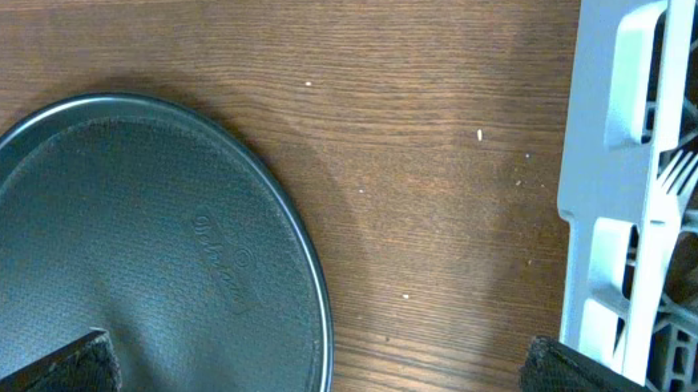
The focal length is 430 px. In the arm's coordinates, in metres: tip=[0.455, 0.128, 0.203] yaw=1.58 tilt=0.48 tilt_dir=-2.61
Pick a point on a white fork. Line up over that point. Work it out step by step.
White fork: at (666, 225)
Going straight down, the gripper lands at: (398, 246)
Gap right in the picture: about 0.111 m
Gap up in the picture: about 0.024 m
Picture right, in the arm's axes = (cos(yaw), sin(yaw)) = (cos(1.58), sin(1.58)) = (-0.009, 1.000)
Picture up, in the arm's axes = (-sin(yaw), cos(yaw)) = (-1.000, -0.009)
Move = gap right * picture right + gap up * picture up = 0.111 * (-0.009, 1.000) + 0.024 * (-1.000, -0.009) = (-0.025, 0.111) m
Goal = tip + move = (0.455, 0.128) + (-0.025, 0.111) = (0.430, 0.239) m
Length of the move = sqrt((-0.025)^2 + 0.111^2) = 0.114 m
Already lined up (within 0.02 m)? 0.114 >= 0.02, so no
